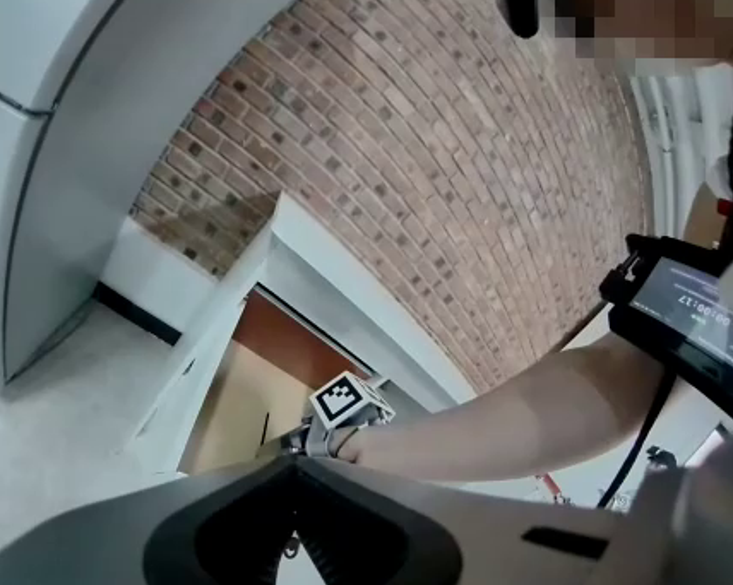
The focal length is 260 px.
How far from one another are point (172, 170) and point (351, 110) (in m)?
0.594

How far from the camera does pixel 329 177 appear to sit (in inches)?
32.56

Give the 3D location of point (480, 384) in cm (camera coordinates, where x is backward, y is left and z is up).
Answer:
(-159.2, -73.8, -54.9)

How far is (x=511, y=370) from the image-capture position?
162.2 centimetres

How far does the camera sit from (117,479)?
34.0 centimetres

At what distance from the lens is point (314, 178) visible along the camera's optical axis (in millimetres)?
815

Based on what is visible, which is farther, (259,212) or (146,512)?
(259,212)

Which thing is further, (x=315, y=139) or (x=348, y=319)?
(x=315, y=139)

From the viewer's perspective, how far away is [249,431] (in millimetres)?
349

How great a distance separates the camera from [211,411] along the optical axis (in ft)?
1.031

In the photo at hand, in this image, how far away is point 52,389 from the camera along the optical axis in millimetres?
328

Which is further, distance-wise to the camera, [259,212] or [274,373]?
[259,212]

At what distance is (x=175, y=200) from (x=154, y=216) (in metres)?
0.094

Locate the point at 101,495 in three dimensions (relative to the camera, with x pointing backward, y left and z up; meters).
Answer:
(-0.280, 0.587, -0.471)

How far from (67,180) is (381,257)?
37.00 inches

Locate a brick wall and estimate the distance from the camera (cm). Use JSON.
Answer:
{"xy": [466, 117], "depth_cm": 87.1}

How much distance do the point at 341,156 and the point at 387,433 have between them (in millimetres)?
811

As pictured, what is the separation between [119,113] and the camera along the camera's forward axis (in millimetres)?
284
